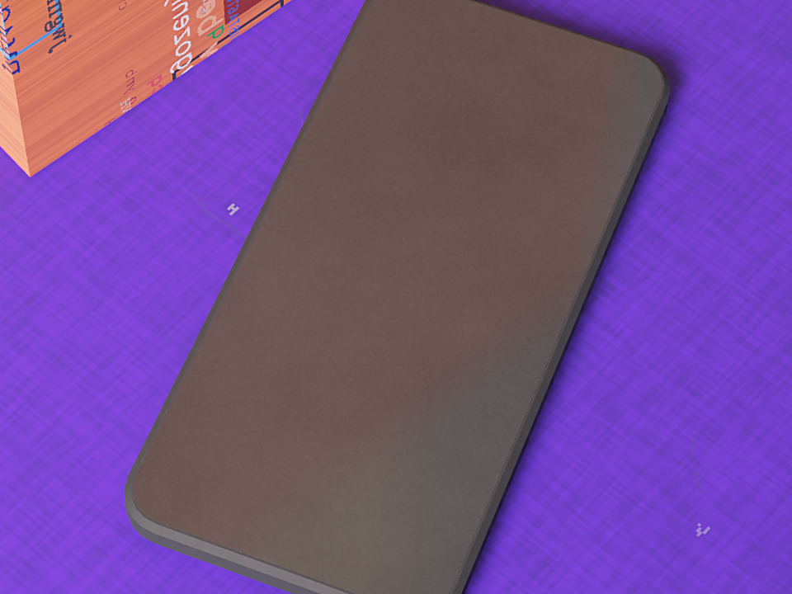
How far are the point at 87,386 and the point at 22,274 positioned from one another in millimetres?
33

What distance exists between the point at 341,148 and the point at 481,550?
0.10 meters

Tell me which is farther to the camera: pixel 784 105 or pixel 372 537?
pixel 784 105

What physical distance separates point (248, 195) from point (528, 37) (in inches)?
3.00

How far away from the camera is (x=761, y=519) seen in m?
0.62

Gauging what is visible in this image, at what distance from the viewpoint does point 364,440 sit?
0.62m

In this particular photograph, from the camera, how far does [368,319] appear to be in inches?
24.95

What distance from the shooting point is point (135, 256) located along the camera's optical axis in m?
0.65

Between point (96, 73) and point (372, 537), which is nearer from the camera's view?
point (372, 537)

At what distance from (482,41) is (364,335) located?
0.09m

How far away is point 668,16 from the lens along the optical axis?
2.259ft

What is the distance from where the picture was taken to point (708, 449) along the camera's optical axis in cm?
62.7

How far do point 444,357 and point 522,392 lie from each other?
19 mm

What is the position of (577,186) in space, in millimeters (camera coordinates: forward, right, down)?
(653, 41, -25)

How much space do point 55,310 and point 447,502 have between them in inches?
4.00

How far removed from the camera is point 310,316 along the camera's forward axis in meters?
0.63

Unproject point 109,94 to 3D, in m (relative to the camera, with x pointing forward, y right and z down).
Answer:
(0.660, -0.066, -0.046)

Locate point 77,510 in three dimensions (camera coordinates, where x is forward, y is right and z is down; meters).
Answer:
(0.618, -0.068, 0.046)

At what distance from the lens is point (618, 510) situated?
61.9 centimetres

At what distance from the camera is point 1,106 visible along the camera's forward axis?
0.65 metres
